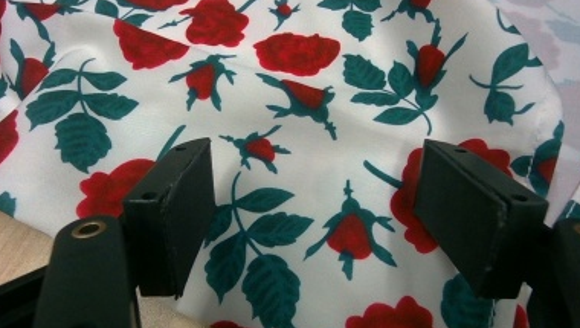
what depth is the surface at <437, 206> at
I need it in centimeters. Just the number. 9.2
Need depth of the surface at <185, 139> from the camera. I need it in centimeters. Just the number. 12.0
Now determine: the surface at <509, 125> or the surface at <574, 115>, which is farther from the camera? surface at <574, 115>
Depth-wise, how much farther is the surface at <376, 3> than the surface at <431, 177> (centimeters)? Just the number. 6.0
Depth of the surface at <2, 220> from the viewer (centimeters)? Just the number. 12.1
